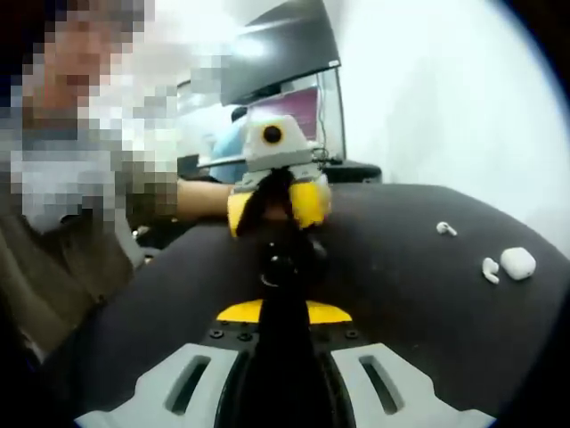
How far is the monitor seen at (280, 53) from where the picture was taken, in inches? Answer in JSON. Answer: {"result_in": 19.4}
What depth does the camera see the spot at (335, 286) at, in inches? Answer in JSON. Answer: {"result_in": 5.4}
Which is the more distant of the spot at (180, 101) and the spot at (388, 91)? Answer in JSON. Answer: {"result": "spot at (180, 101)"}
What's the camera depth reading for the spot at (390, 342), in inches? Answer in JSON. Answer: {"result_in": 3.1}
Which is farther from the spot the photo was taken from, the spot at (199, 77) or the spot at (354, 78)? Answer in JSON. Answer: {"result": "spot at (199, 77)"}
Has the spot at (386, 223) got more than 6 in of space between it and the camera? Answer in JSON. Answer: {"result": true}
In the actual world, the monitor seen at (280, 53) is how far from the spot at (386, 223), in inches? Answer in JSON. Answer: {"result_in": 26.0}
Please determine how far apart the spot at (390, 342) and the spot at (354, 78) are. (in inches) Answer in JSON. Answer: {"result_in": 74.1}
